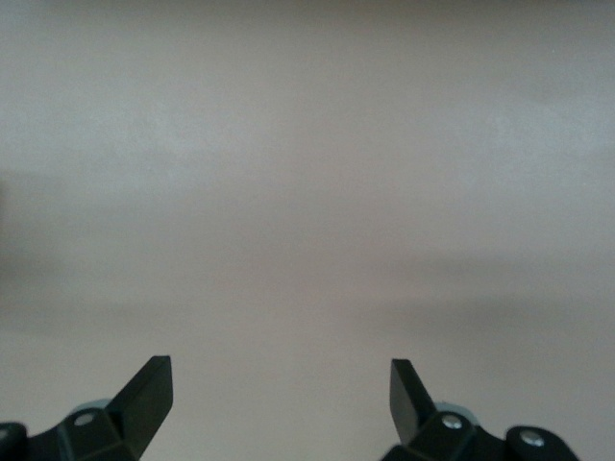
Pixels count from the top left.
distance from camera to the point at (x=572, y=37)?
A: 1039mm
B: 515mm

B

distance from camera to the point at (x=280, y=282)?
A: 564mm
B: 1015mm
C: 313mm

A

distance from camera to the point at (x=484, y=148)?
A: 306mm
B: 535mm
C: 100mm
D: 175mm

B

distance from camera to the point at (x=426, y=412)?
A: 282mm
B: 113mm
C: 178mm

B

